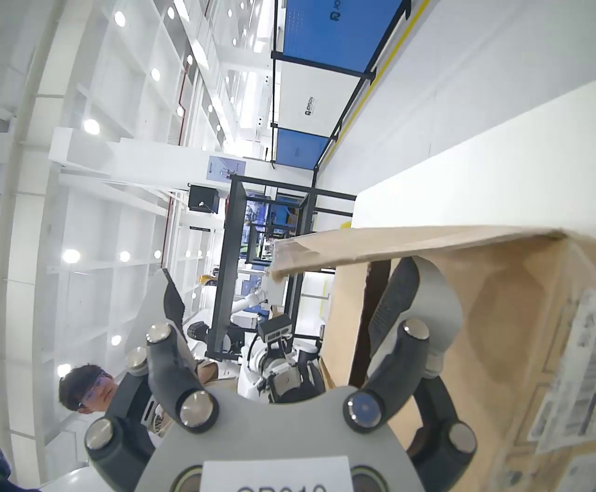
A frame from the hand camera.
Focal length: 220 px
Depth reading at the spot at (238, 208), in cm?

108

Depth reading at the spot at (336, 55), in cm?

230

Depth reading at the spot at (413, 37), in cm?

166

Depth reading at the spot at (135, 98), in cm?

450

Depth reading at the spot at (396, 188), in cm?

55

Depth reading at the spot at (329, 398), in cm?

6

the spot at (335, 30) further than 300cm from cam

no

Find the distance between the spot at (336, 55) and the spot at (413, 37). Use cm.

88

